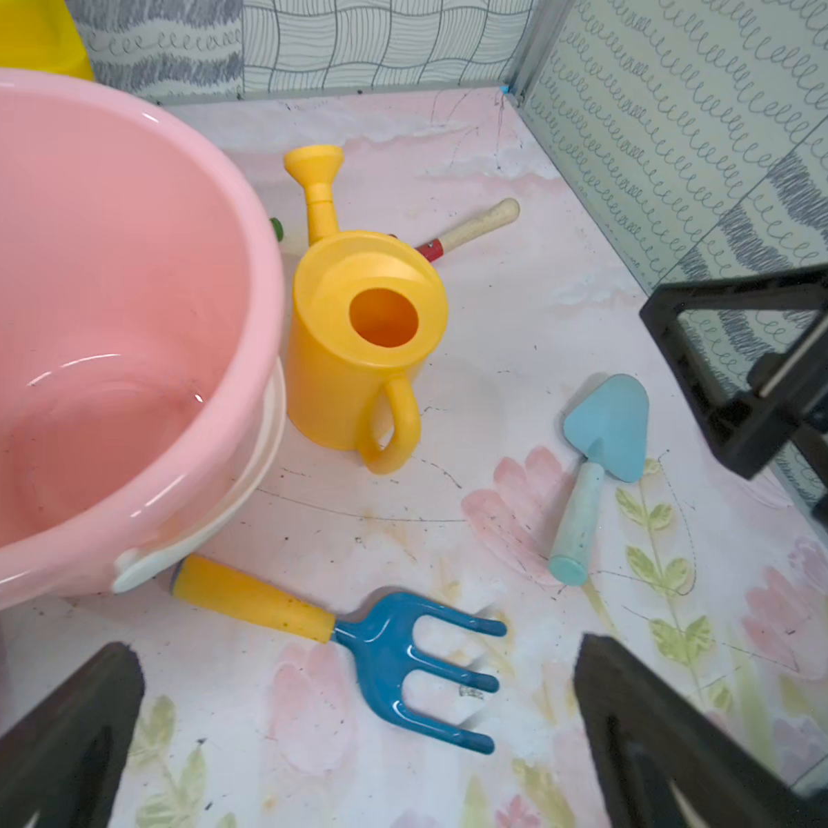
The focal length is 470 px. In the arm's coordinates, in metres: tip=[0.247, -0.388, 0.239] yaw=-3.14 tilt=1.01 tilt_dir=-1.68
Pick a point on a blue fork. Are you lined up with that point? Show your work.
Blue fork: pixel (217, 588)
Spot straight below the gripper: (290, 686)
Error right in the image ≈ -0.049 m
Error up in the image ≈ 0.048 m
Image right, in the arm's axes = (cos(yaw), sin(yaw)) = (cos(-3.14), sin(-3.14)) = (-1.000, -0.002)
Image up, in the arm's axes = (-sin(yaw), cos(yaw)) = (0.002, -1.000)
Move = error right · image right + error up · image up = -0.049 · (-1.000, -0.002) + 0.048 · (0.002, -1.000) = (0.049, -0.048) m
Target = tip + move = (0.247, -0.388) + (0.049, -0.048) = (0.296, -0.436) m
Distance to move = √(0.049² + (-0.048)²) = 0.069 m
Lined up (within 0.02 m)? 0.069 ≥ 0.02, so no
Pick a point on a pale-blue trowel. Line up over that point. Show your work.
Pale-blue trowel: pixel (608, 421)
Spot straight below the gripper: (290, 686)
Error right in the image ≈ 0.261 m
Error up in the image ≈ 0.189 m
Image right, in the arm's axes = (cos(yaw), sin(yaw)) = (cos(-3.14), sin(-3.14)) = (-1.000, -0.002)
Image up, in the arm's axes = (-sin(yaw), cos(yaw)) = (0.002, -1.000)
Move = error right · image right + error up · image up = 0.261 · (-1.000, -0.002) + 0.189 · (0.002, -1.000) = (-0.261, -0.190) m
Target = tip + move = (0.247, -0.388) + (-0.261, -0.190) = (-0.014, -0.578) m
Distance to move = √((-0.261)² + (-0.190)²) = 0.323 m
Lined up before moving (within 0.02 m)? 0.323 ≥ 0.02, so no
